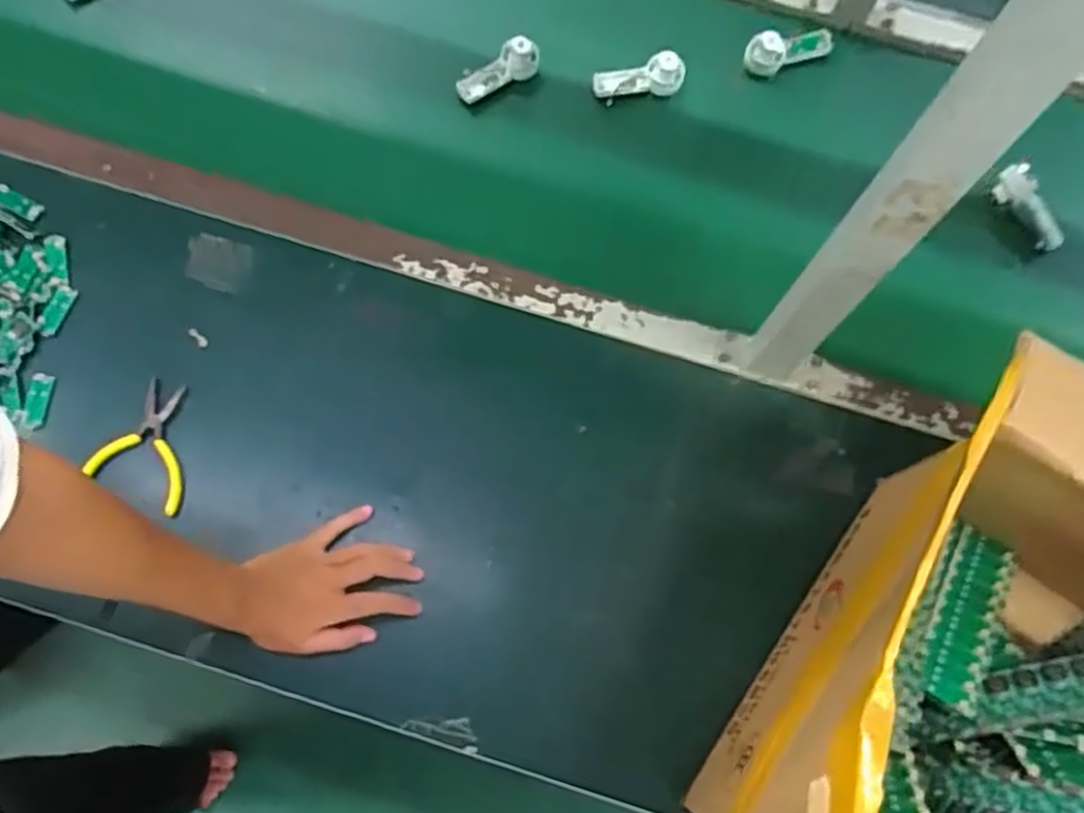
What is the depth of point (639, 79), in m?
0.779
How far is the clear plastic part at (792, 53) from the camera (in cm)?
80.6
